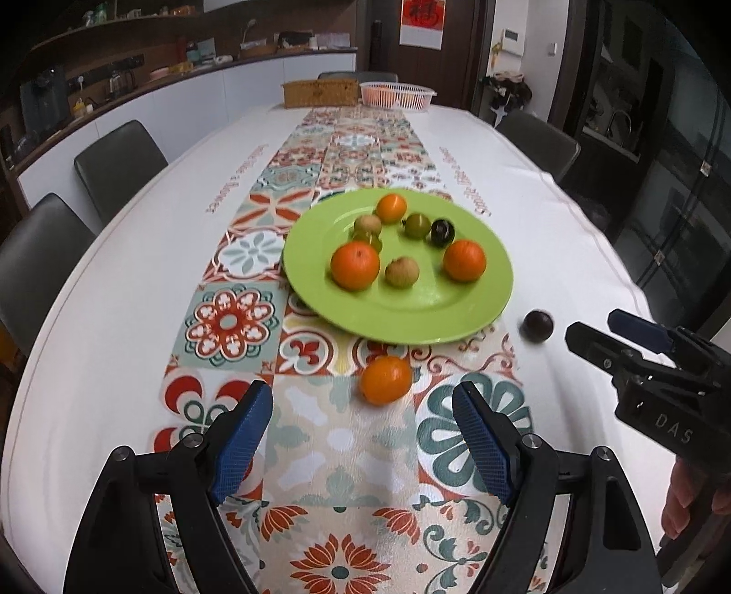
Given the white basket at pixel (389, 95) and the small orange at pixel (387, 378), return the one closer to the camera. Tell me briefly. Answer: The small orange is the nearer one.
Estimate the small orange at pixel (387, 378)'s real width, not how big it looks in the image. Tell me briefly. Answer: Best guess: 3.4 centimetres.
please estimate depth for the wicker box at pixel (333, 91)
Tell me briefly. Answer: Looks like 72.3 centimetres.
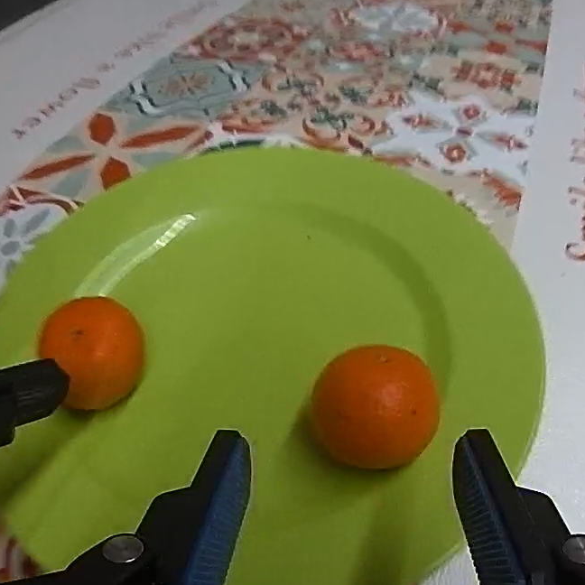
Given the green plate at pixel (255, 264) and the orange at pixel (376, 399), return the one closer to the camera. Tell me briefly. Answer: The orange is the nearer one.
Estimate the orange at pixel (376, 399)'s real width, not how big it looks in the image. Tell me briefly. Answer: Best guess: 3.9 centimetres.
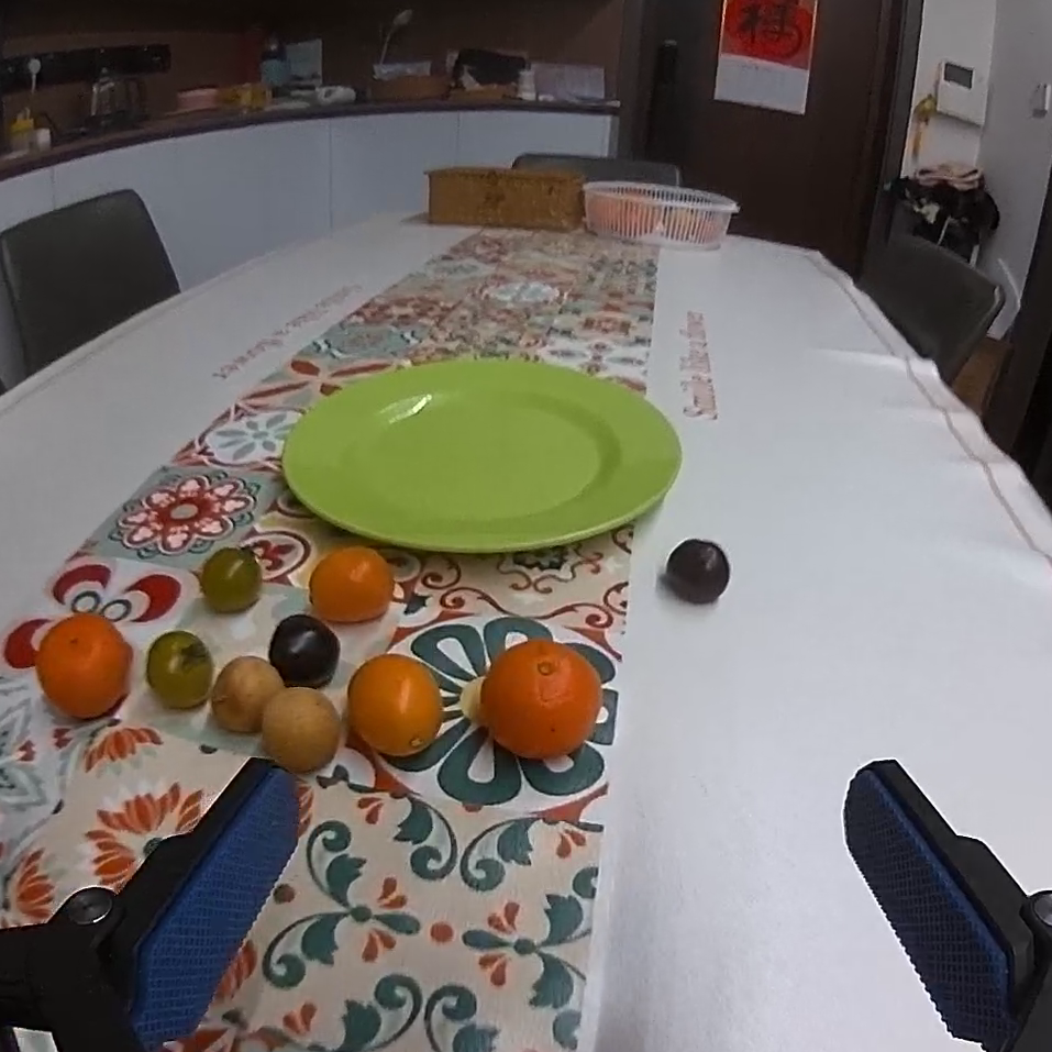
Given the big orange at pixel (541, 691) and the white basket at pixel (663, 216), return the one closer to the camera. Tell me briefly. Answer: The big orange is the nearer one.
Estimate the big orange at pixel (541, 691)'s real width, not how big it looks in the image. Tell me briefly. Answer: Best guess: 3.9 centimetres.
